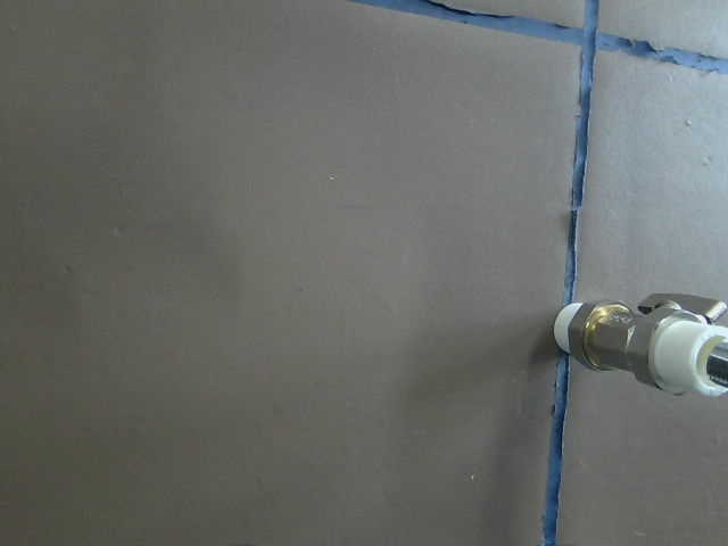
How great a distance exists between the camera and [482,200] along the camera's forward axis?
0.310m

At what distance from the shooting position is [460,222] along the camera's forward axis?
1.008 ft

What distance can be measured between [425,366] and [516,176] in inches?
4.91

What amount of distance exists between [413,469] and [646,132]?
10.09 inches

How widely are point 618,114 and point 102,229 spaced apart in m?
0.306

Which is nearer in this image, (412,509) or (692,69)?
(412,509)

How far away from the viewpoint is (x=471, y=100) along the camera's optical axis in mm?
305

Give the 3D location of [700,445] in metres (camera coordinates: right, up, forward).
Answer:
(0.232, -0.117, 0.364)

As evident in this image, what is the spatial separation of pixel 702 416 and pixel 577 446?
3.98 inches

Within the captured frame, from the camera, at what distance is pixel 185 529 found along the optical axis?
275 mm

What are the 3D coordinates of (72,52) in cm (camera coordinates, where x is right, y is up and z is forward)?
(-13.9, 10.6, 25.0)

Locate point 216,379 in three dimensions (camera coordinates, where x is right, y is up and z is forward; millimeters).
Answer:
(-77, -54, 276)

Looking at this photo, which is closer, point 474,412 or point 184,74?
point 184,74

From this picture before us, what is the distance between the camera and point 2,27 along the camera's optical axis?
0.241 m

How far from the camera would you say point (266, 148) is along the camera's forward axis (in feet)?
0.906

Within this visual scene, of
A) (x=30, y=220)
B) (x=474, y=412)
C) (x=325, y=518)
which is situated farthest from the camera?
(x=474, y=412)

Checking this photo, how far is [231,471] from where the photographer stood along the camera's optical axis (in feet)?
0.918

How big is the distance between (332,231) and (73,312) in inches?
5.29

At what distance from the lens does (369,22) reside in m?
0.287

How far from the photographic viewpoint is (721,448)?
369mm

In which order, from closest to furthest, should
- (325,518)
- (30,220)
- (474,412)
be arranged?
(30,220) → (325,518) → (474,412)

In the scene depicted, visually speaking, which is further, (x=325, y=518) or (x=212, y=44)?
(x=325, y=518)

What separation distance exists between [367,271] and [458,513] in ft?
0.513
